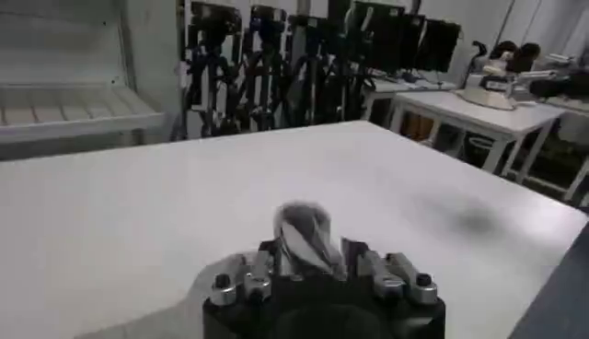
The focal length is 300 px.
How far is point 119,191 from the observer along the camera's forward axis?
437 mm

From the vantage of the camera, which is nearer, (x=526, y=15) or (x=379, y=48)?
(x=379, y=48)

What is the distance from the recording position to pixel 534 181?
2.460m

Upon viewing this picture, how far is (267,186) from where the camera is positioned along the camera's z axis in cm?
50.9

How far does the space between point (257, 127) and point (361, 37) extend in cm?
73.7

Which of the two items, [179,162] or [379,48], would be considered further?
[379,48]

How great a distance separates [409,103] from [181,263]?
1482mm

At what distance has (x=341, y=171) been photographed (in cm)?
60.2

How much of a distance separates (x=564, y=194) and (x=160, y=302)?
3.030 m

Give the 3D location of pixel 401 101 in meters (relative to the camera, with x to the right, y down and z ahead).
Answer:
(0.554, -0.373, 1.580)

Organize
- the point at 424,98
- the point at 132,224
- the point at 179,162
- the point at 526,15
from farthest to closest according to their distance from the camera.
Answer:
the point at 526,15
the point at 424,98
the point at 179,162
the point at 132,224

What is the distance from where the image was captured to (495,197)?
1.962 ft

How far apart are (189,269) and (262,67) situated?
3.710ft

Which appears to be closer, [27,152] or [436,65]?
[27,152]

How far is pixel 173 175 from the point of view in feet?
1.635

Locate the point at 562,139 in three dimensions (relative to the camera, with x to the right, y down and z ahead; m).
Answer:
(2.296, -0.291, 2.588)

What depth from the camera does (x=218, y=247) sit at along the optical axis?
0.365 metres

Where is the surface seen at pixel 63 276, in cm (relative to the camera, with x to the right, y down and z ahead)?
(-22.8, 10.2, 29.7)

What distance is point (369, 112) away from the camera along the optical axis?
5.888 ft

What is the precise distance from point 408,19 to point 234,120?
125.3cm

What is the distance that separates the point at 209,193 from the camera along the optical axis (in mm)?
464

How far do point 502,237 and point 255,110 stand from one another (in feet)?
3.467

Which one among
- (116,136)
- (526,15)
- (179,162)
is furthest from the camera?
(526,15)
